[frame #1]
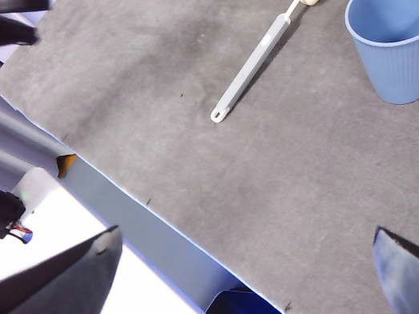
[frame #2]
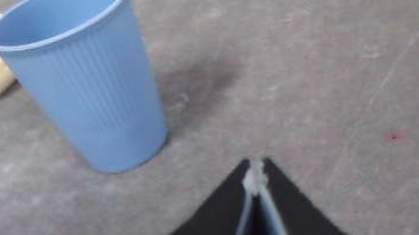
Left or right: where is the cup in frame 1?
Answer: right
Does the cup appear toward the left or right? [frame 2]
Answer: left
